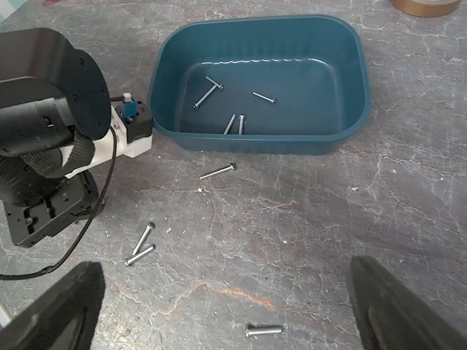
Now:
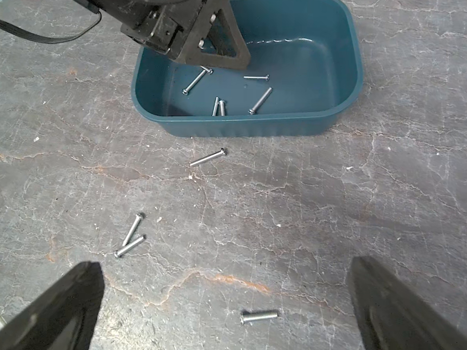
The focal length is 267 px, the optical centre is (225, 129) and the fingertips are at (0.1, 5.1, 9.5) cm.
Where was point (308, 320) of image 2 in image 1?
[311, 337]
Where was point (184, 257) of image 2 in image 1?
[192, 268]
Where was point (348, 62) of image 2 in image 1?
[356, 86]
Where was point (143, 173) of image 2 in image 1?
[154, 184]
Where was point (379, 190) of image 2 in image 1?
[383, 211]
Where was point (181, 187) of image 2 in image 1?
[191, 200]
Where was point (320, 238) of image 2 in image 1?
[324, 256]
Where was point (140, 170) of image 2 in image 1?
[151, 181]
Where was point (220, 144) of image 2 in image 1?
[230, 158]
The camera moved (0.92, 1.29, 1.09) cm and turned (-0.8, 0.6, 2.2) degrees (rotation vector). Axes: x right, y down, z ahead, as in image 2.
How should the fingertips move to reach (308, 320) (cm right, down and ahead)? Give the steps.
In image 1: (311, 337)
Lens distortion: small
Without the rotation = (311, 337) rotated by (0.8, -0.6, -2.2) degrees = (315, 327)
Disparity in x = 315 - 308 = 7 px, too small to triangulate
Estimated depth ≈ 23.6 cm
Right of the camera ≈ 7.4 cm
Down from the camera ≈ 15.8 cm
From the fingertips = (right, down, depth) - fingertips = (7.4, 15.8, 23.6) - (0.1, 5.1, 9.5) = (7.3, 10.7, 14.1) cm
Between the fingers? no
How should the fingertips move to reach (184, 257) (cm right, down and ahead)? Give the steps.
In image 1: (192, 268)
Lens distortion: small, but non-square pixels can throw off triangulation
Estimated depth ≈ 27.7 cm
Right of the camera ≈ -4.2 cm
Down from the camera ≈ 12.4 cm
From the fingertips = (right, down, depth) - fingertips = (-4.2, 12.4, 27.7) - (0.1, 5.1, 9.5) = (-4.3, 7.3, 18.2) cm
Between the fingers? no
